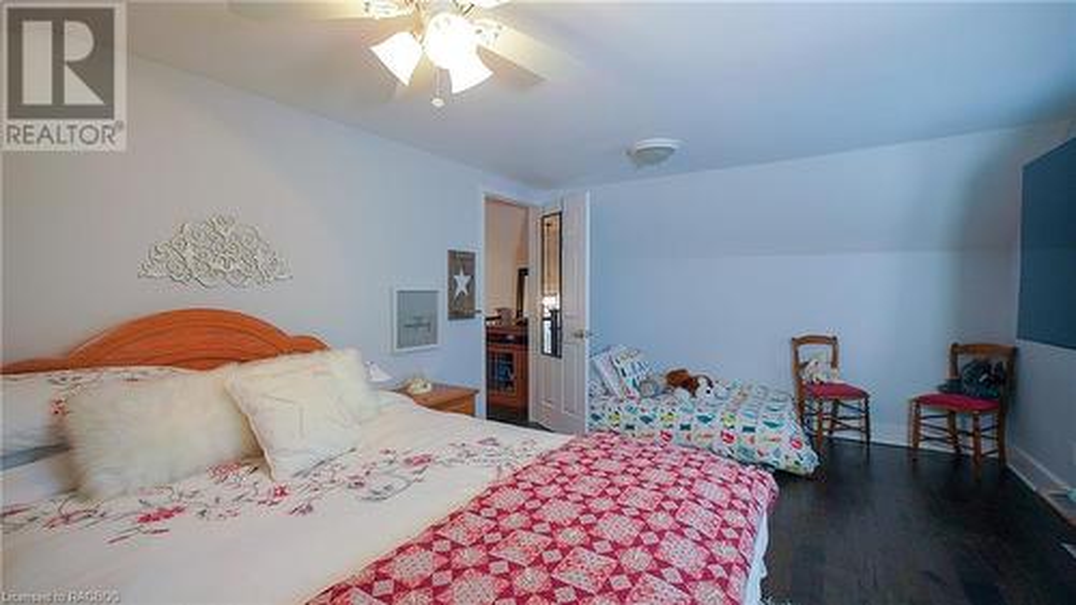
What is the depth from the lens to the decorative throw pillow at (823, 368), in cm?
371.9
